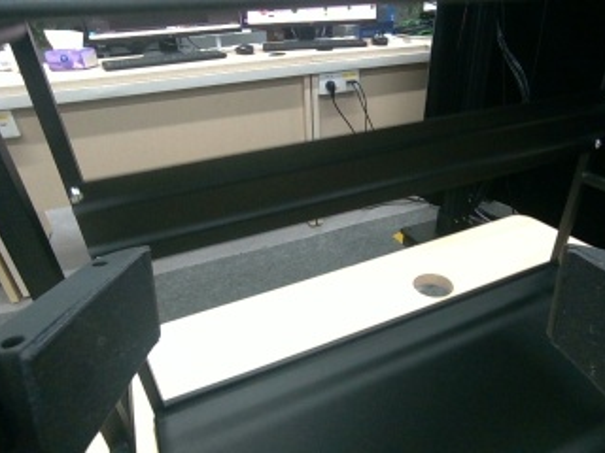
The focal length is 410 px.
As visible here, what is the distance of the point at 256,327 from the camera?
44.8cm

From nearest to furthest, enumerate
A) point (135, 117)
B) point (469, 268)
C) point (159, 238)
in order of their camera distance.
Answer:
point (159, 238) < point (469, 268) < point (135, 117)

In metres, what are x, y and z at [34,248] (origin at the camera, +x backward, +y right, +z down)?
(-0.235, -0.150, 0.012)

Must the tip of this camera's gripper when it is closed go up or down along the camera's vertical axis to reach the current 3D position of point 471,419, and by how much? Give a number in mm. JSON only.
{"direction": "down", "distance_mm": 146}

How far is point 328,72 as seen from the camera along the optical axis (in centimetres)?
157.2

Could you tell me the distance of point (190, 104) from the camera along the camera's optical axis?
4.734ft

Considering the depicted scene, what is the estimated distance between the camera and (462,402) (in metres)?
0.33

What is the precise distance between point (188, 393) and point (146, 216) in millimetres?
180

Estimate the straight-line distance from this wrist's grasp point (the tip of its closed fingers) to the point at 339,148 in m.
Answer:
0.19

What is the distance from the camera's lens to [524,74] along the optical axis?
1.28m

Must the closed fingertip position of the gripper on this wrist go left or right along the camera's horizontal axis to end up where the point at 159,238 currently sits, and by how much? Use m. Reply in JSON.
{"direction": "left", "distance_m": 0.107}

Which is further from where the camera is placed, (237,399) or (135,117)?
(135,117)

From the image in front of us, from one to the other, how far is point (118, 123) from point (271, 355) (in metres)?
1.23

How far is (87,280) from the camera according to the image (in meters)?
0.08

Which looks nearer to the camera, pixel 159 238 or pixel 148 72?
pixel 159 238

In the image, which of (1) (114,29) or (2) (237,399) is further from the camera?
(1) (114,29)

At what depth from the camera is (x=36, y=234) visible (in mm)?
234

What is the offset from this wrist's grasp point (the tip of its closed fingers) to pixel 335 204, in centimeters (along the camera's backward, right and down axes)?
(-19.9, 1.1, -2.4)

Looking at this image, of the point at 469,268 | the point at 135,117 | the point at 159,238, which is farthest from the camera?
the point at 135,117

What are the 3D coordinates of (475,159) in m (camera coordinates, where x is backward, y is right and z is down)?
(-0.346, 0.149, -0.058)

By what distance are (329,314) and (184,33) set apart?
1.62 meters

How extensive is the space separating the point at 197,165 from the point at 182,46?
5.560 ft

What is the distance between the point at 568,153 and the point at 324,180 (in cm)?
26.3

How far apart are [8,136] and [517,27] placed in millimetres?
1599

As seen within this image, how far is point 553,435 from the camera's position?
300 millimetres

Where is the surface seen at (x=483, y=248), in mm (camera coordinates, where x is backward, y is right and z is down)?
(-549, 246, 30)

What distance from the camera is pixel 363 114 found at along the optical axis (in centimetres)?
171.5
